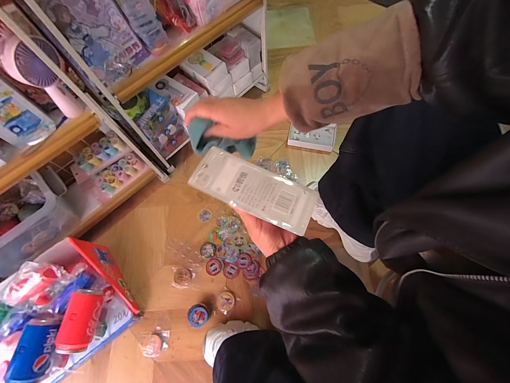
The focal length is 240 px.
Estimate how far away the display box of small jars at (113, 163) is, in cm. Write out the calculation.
Edges: (78, 184), (121, 141)
Real span ≈ 17.6 cm
Span in pixels = √((121 − 78)² + (184 − 141)²) = 61 px
Distance from the camera = focal length × real span / span in pixels = 240 × 17.6 / 61 = 69.2 cm
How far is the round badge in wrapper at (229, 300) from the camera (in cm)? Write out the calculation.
Edges: (233, 293), (219, 311)
Real span ≈ 6.4 cm
Span in pixels = √((233 − 219)² + (311 − 293)²) = 23 px
Distance from the camera = focal length × real span / span in pixels = 240 × 6.4 / 23 = 66.8 cm
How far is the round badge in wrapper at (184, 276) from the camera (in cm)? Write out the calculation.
Edges: (173, 277), (194, 277)
Real span ≈ 6.1 cm
Span in pixels = 194 − 173 = 21 px
Distance from the camera = focal length × real span / span in pixels = 240 × 6.1 / 21 = 69.7 cm
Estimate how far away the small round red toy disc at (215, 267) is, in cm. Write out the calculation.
Edges: (214, 257), (214, 276)
Real span ≈ 5.5 cm
Span in pixels = 276 − 257 = 19 px
Distance from the camera = focal length × real span / span in pixels = 240 × 5.5 / 19 = 69.5 cm
